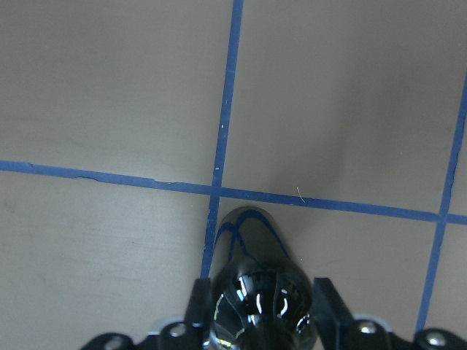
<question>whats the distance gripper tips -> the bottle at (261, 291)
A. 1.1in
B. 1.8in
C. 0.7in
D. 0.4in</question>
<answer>A.</answer>
